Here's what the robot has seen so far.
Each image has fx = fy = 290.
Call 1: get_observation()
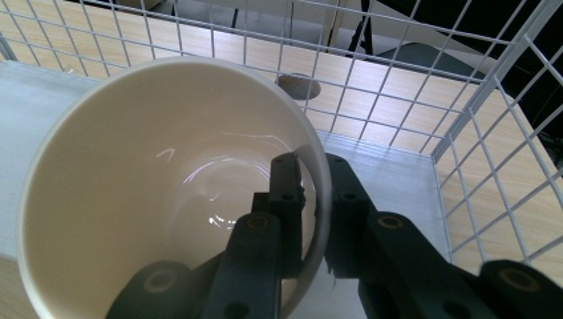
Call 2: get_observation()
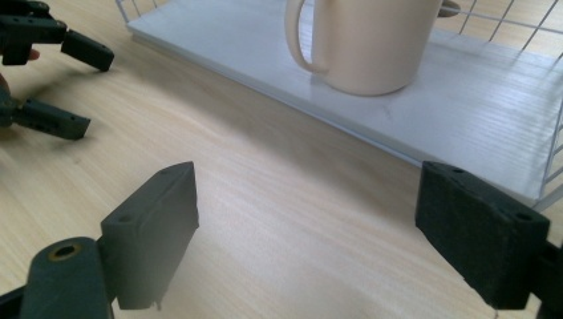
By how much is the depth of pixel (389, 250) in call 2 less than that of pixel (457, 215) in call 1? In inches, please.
1.8 inches
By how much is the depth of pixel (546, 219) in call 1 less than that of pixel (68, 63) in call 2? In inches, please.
3.2 inches
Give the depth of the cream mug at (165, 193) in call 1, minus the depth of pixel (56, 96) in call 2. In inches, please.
-4.0 inches
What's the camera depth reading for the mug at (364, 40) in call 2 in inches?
Approx. 7.1 inches
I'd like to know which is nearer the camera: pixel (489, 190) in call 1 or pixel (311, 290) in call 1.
Pixel (311, 290) in call 1
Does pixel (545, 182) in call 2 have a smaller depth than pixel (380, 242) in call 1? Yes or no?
No
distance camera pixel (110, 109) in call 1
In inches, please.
Approx. 4.5 inches
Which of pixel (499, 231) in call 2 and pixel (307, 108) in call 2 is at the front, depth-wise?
Pixel (499, 231) in call 2
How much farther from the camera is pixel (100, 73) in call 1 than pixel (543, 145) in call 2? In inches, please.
3.9 inches
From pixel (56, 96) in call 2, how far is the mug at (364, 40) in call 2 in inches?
Approx. 10.9 inches
